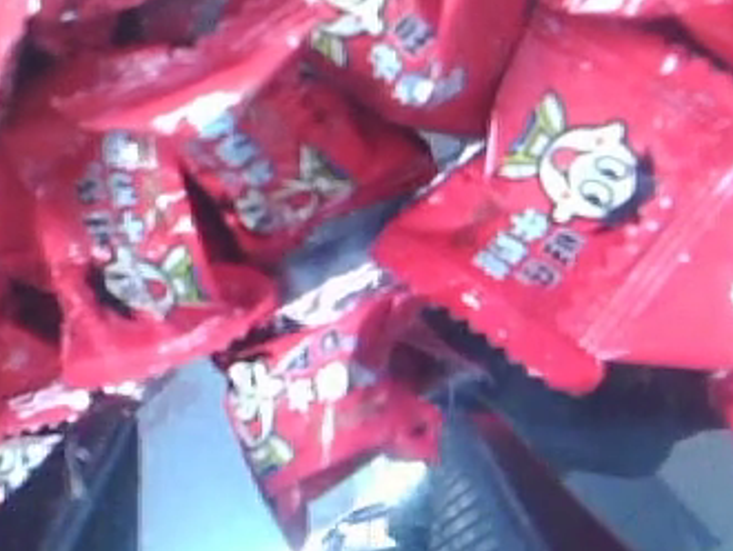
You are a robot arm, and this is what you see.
From the camera, how far is the point at <487, 158>?
~12.6 cm.
How far does the camera sit from the point at <583, 25>?
~12.4 cm.
Estimate how far from the lens the point at <383, 263> is.
~14.3 cm.
